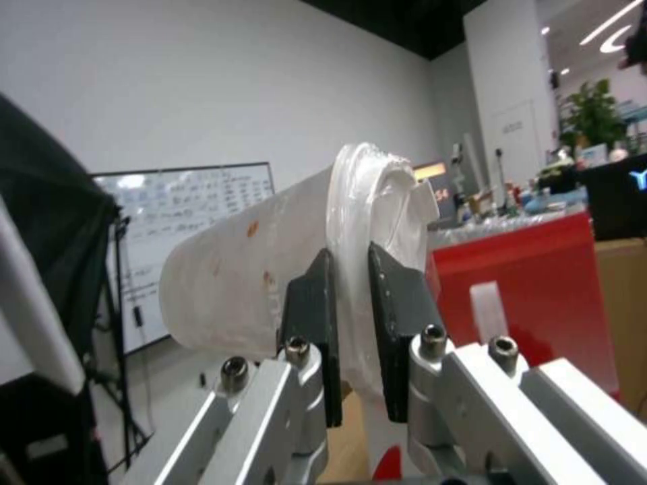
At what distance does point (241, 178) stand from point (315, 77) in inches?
64.87

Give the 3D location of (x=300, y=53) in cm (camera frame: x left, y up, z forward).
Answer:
(26.1, 170.1, 385.4)

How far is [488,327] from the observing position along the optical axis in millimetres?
322

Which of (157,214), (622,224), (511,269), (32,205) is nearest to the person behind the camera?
(511,269)

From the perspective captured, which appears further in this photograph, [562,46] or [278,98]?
[562,46]

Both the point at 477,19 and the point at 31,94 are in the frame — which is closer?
the point at 31,94

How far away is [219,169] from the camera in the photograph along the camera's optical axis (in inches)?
109.29

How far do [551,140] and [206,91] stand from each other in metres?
5.123

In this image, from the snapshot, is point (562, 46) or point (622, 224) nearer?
point (622, 224)

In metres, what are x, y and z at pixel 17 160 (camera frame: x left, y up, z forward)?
(0.805, 0.168, 0.857)

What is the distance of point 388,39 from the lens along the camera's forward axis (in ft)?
18.006

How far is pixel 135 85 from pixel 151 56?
0.255 meters

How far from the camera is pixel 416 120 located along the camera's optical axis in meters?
5.793

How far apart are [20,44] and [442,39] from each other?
6120mm

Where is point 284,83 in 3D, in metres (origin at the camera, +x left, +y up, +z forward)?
(0.420, 1.337, 3.588)

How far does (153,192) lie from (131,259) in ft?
1.324

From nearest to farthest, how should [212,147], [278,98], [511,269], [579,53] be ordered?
1. [511,269]
2. [212,147]
3. [278,98]
4. [579,53]

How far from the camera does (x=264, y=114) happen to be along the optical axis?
10.881ft

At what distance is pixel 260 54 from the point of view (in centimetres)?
339.5

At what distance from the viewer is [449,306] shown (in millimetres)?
346

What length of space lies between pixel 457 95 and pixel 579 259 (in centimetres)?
640.6

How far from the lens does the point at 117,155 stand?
90.64 inches

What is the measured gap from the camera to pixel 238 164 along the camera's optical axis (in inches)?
118.52
